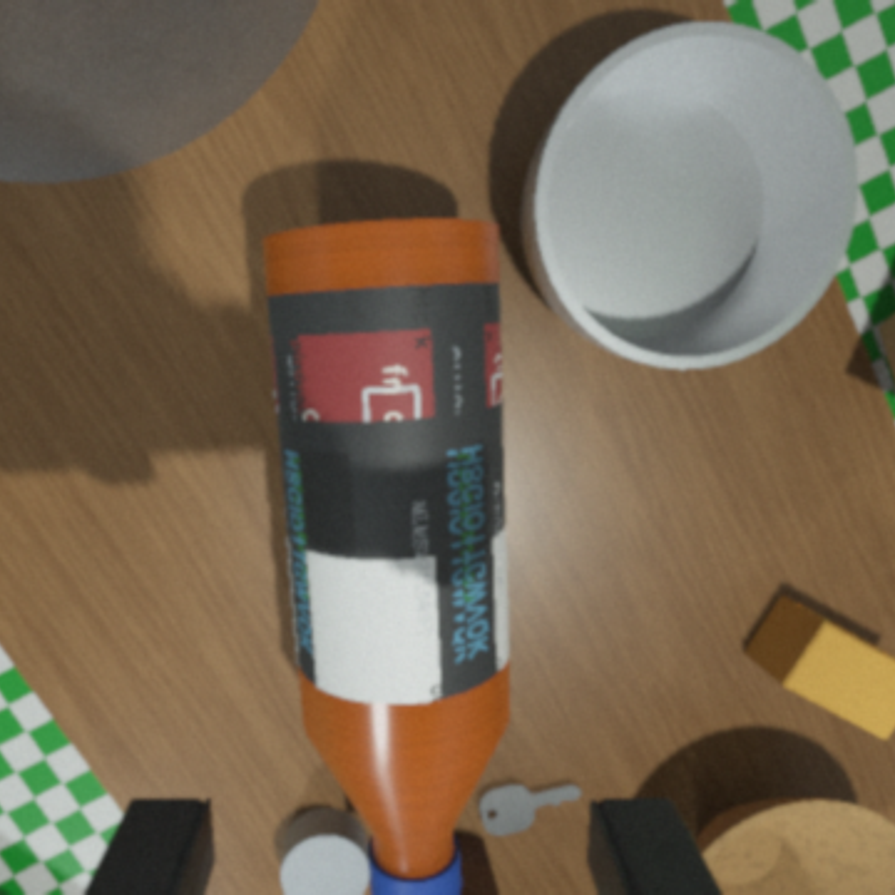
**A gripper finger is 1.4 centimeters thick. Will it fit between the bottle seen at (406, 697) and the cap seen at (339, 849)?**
No.

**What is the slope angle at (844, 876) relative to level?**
50 deg.

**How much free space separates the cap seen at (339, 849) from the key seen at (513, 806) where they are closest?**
4.3 centimeters.

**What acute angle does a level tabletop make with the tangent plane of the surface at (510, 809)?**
1 deg.

